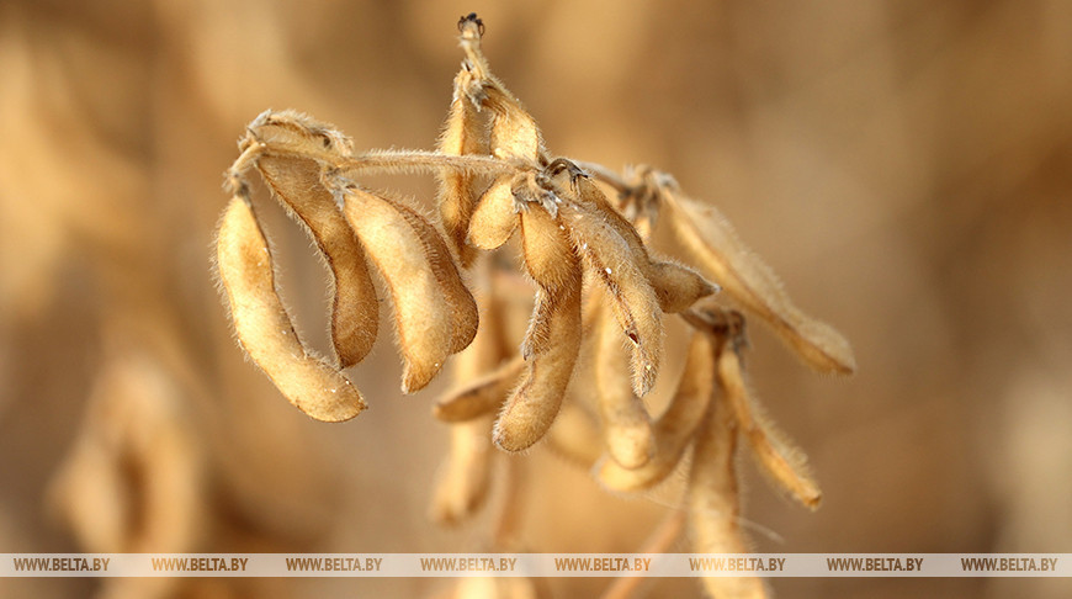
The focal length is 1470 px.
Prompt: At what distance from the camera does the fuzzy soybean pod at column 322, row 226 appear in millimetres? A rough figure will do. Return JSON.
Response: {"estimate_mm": 241}

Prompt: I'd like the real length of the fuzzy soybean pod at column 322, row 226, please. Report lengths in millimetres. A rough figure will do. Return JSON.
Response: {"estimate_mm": 42}

